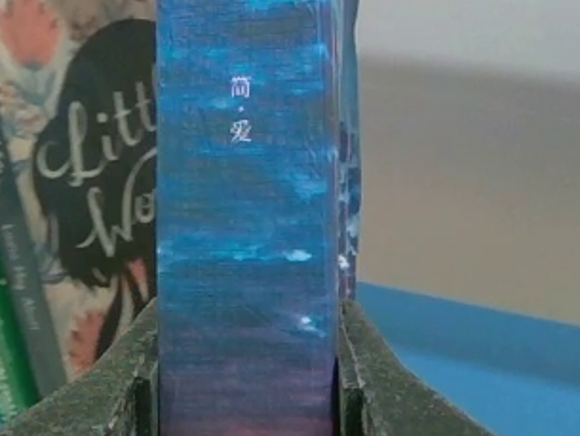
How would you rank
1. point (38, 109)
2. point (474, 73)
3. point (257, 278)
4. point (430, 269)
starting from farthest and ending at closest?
point (430, 269)
point (474, 73)
point (38, 109)
point (257, 278)

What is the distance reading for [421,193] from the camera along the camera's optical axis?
0.56 meters

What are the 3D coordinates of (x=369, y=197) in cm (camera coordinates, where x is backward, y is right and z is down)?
(-56.7, 5.5, -1.4)

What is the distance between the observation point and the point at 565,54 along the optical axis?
499 millimetres

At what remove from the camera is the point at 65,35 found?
30.8cm

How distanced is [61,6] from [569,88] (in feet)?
1.07

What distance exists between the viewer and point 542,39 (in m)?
0.50

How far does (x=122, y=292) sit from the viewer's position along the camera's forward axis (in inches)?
13.06

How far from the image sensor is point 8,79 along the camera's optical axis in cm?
28.6

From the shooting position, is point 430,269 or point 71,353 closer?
point 71,353

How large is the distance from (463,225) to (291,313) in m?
0.46

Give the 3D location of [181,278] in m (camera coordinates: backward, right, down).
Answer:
(-0.109, -0.014, 0.008)

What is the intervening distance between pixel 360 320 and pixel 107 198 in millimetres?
214

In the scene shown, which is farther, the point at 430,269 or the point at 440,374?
the point at 430,269

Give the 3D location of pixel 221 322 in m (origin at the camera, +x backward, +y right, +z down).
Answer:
(-0.108, -0.009, 0.014)

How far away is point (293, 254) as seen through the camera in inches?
4.24

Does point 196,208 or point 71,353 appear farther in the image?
point 71,353

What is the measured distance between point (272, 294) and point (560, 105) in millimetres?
444

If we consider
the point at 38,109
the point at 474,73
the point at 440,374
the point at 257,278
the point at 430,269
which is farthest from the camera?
the point at 430,269

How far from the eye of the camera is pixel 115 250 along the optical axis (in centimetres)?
32.9

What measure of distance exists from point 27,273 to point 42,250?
1.1cm

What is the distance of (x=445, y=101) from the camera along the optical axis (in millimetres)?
530
